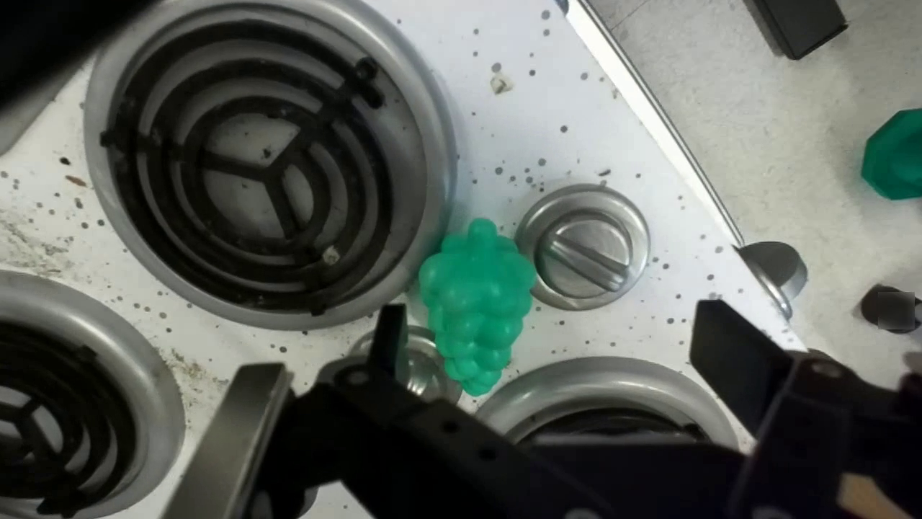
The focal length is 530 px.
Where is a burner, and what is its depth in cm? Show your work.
Pixel: (270, 148)
Opposite edges: (91, 165), (454, 165)
Span in the image = 454 - 91 = 363 px
Physical span ≈ 13.4 cm
Depth = focal length × physical span / span in the image = 530 × 13.4 / 363 = 19.6 cm
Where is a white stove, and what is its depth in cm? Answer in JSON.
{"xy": [542, 123], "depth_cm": 19.5}
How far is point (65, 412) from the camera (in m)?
0.230
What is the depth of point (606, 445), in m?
0.092
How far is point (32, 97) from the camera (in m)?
0.195
